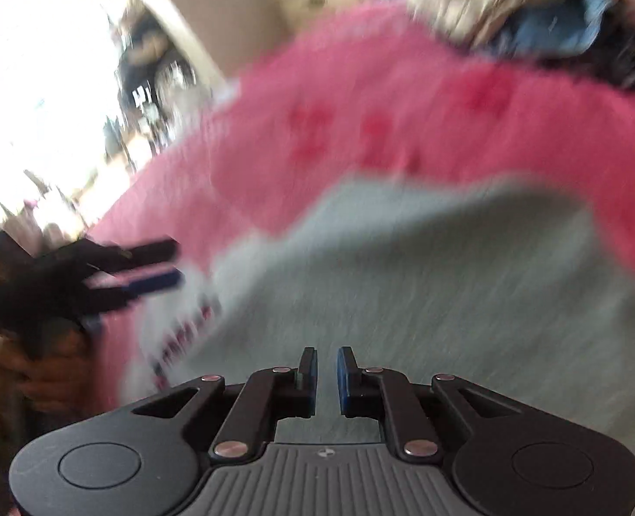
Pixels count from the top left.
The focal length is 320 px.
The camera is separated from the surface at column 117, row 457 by 46 mm.
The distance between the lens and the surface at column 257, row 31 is 1229 mm.
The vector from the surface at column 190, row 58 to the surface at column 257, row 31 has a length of 368 mm.
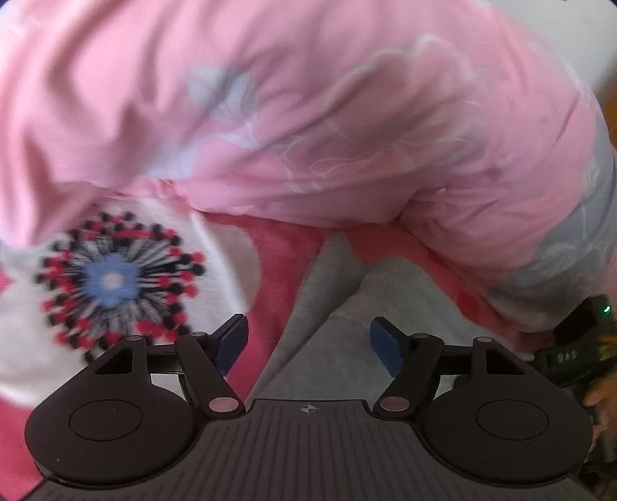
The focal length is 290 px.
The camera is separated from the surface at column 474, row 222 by 269 mm.
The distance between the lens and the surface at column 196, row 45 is 80 mm.
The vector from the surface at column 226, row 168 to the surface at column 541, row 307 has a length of 374 mm.
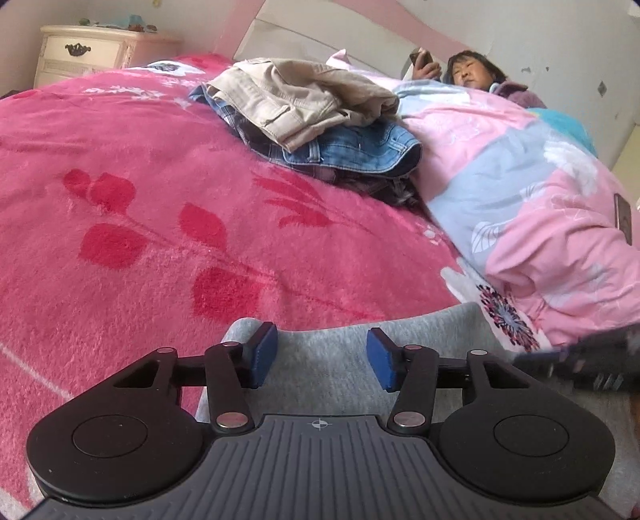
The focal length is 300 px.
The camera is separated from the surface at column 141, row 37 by 614 mm.
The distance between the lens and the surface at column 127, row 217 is 180 mm.
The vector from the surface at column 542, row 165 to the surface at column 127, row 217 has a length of 531 mm.
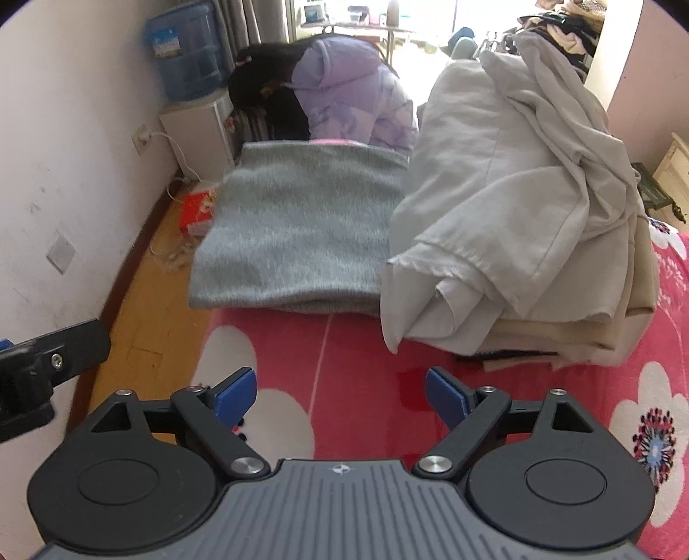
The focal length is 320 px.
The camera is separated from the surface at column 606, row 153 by 159 mm.
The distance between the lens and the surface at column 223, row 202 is 346 mm.
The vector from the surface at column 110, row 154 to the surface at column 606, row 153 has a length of 1118 mm.
